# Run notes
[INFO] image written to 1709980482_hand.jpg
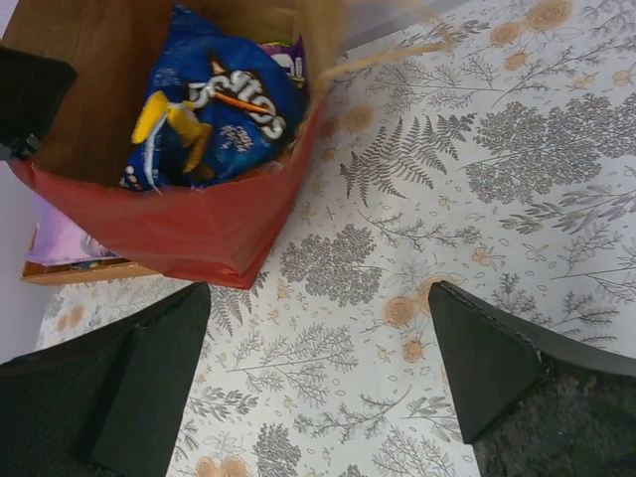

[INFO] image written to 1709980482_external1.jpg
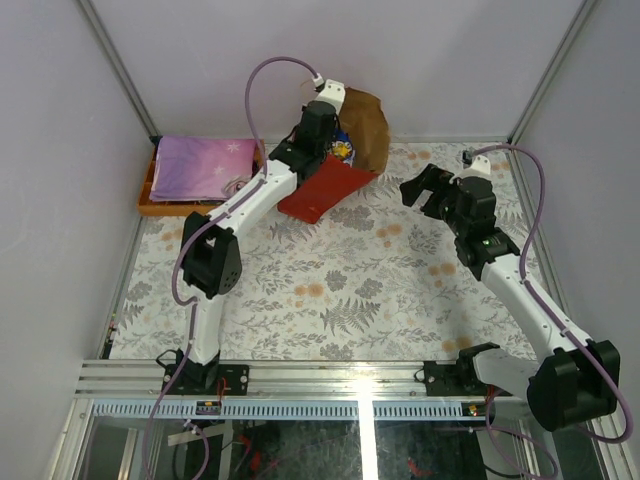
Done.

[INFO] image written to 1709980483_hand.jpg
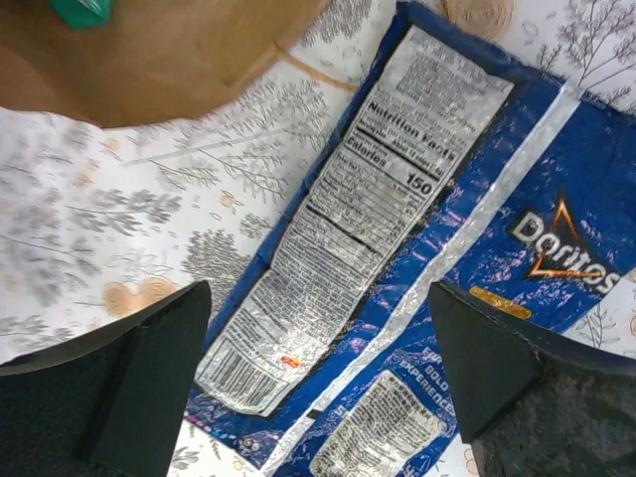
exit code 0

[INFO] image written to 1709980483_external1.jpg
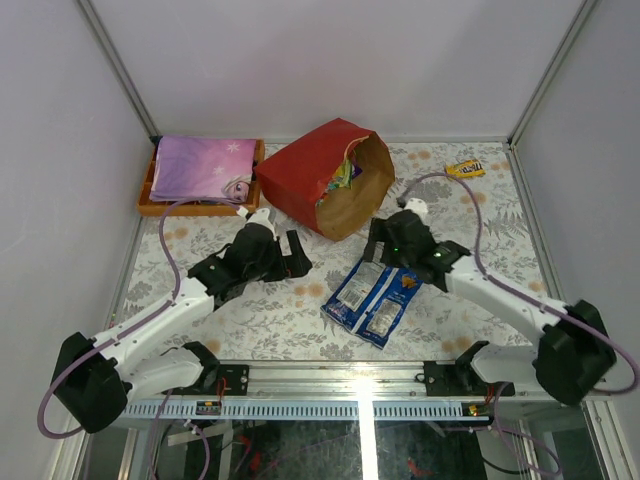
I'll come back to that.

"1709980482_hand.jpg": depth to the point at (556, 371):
70 millimetres.
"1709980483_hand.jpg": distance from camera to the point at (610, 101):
205 millimetres.
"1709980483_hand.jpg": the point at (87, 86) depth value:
232 millimetres.
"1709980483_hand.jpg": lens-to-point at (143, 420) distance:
95 millimetres.
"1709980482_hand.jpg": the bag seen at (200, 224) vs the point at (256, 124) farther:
The point at (256, 124).
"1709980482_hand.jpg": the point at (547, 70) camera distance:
369 millimetres.
